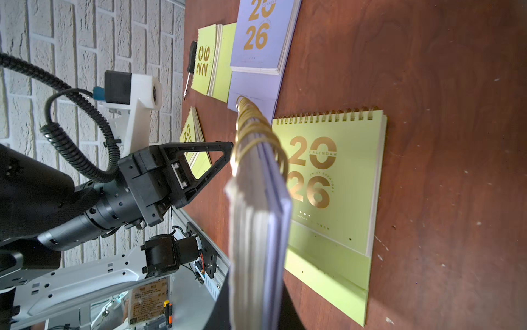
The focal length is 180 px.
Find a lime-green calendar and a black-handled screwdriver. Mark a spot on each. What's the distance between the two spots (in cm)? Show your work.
Lime-green calendar: at (333, 146), depth ≈ 21.8 cm
Black-handled screwdriver: at (195, 43), depth ≈ 54.1 cm
Difference in the image plane ≈ 40.8 cm
Depth difference = 54.1 − 21.8 = 32.3 cm
Distance = √(difference in the image plane² + depth difference²) = √(40.8² + 32.3²) = 52.0 cm
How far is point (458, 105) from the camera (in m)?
0.142
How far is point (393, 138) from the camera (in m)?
0.175
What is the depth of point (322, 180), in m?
0.230
